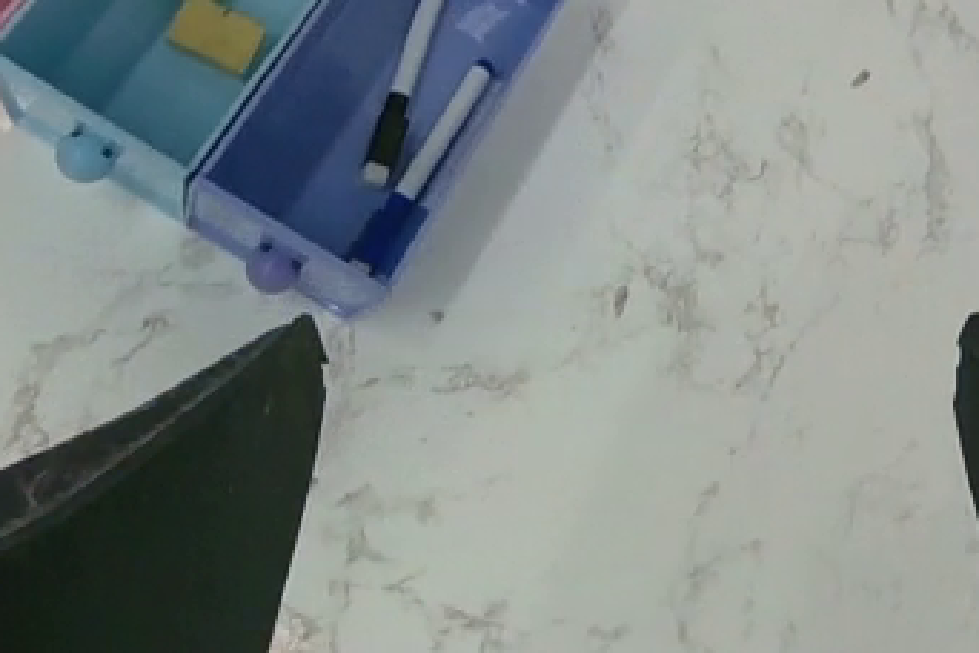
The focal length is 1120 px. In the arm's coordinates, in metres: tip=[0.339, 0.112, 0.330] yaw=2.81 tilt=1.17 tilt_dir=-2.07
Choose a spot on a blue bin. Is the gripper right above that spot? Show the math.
Blue bin: pixel (290, 239)
Where the gripper would land: (345, 461)
Gap right in the image ≈ -0.031 m
Gap up in the image ≈ 0.069 m
Image right, in the arm's axes = (cos(yaw), sin(yaw)) = (cos(2.81), sin(2.81)) = (-0.946, 0.326)
Image up, in the arm's axes = (-sin(yaw), cos(yaw)) = (-0.326, -0.946)
Move = gap right * image right + gap up * image up = -0.031 * (-0.946, 0.326) + 0.069 * (-0.326, -0.946) = (0.007, -0.075) m
Target = tip + move = (0.339, 0.112) + (0.007, -0.075) = (0.346, 0.037) m
Length of the move = sqrt(0.007^2 + (-0.075)^2) = 0.075 m
Lined up (within 0.02 m)? 0.075 >= 0.02, so no
